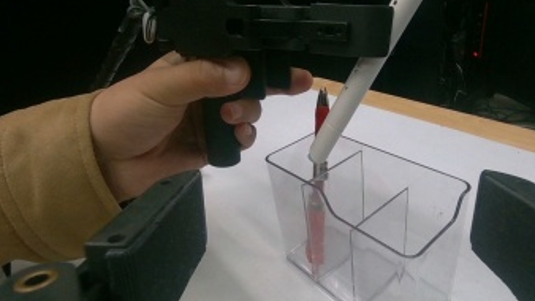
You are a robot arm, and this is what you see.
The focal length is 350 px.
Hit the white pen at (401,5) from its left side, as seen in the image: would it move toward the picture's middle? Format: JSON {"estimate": "no"}
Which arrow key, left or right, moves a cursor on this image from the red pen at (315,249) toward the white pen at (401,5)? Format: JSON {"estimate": "right"}
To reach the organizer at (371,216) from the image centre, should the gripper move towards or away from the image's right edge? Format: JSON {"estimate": "towards"}
